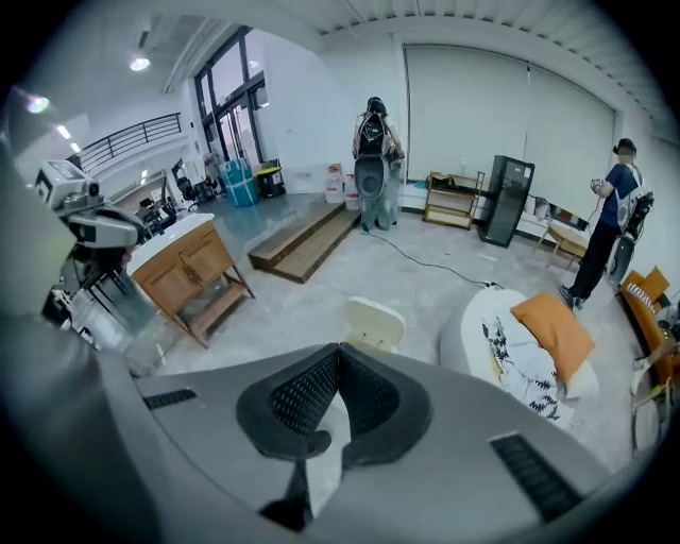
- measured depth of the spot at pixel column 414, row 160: 200.6 cm
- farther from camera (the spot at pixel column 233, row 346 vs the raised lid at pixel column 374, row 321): the spot at pixel column 233, row 346
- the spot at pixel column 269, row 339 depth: 101.0 cm
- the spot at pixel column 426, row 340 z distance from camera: 89.0 cm
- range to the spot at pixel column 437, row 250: 157.9 cm
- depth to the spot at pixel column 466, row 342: 61.1 cm
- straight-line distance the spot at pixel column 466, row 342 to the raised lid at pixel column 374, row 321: 58.2 cm
